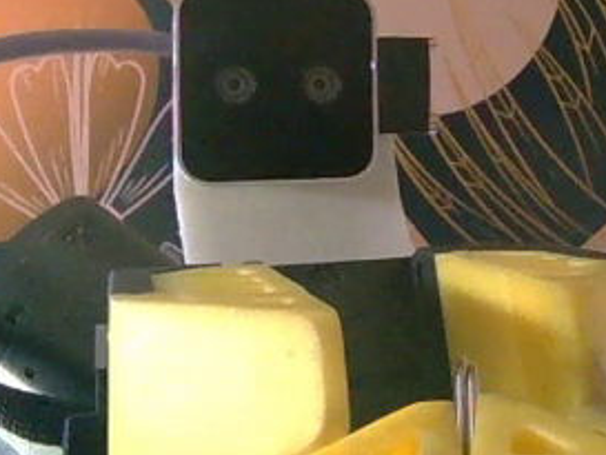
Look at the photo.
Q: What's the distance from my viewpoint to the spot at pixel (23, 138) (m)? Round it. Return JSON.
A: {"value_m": 0.77}
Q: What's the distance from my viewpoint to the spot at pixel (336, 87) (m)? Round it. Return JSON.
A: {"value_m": 0.19}
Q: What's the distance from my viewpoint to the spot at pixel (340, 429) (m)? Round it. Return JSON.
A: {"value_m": 0.10}
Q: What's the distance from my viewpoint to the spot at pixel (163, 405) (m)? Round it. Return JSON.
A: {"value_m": 0.11}
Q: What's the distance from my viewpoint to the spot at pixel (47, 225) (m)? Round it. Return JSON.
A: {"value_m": 0.26}
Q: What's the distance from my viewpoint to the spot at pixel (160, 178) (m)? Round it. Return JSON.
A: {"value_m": 0.77}
